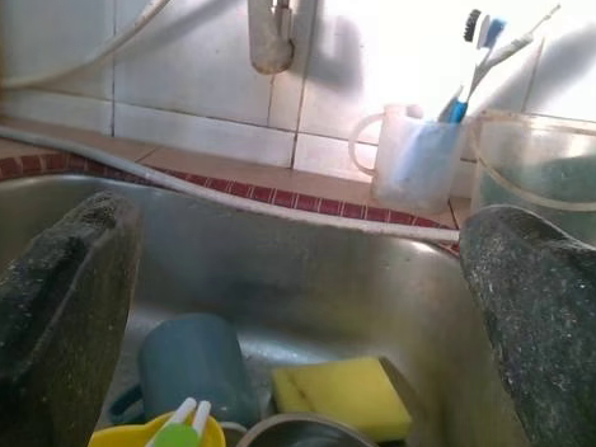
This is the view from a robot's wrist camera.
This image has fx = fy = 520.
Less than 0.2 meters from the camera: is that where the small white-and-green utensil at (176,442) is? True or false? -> False
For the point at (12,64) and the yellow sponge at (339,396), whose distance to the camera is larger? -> The point at (12,64)
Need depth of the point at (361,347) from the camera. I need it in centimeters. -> 44.9 centimeters
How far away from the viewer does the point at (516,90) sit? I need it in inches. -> 17.4 inches
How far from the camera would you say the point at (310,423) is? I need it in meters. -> 0.345 meters
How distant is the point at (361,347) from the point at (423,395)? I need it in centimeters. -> 6.4 centimeters
